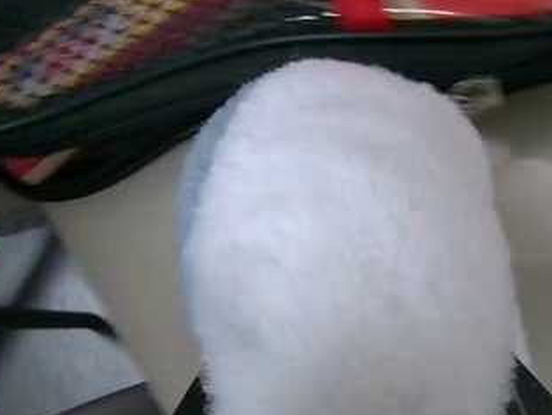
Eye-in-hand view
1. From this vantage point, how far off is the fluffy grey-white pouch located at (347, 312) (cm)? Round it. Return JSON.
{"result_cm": 6}
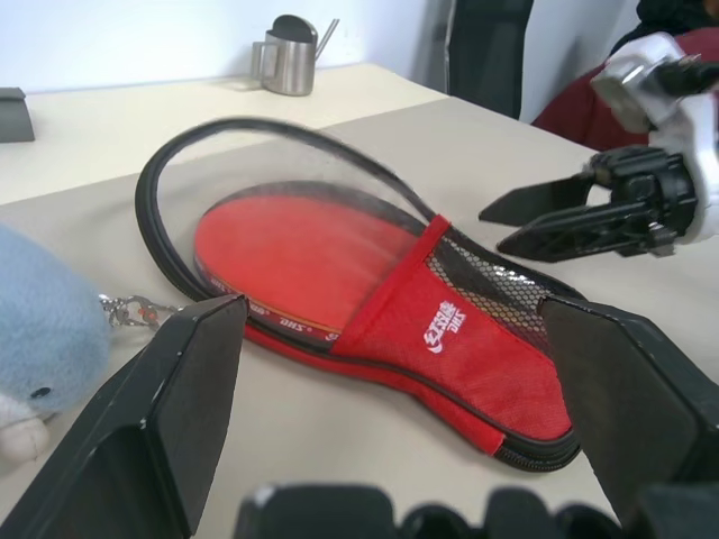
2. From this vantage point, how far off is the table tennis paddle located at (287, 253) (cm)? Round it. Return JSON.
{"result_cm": 26}
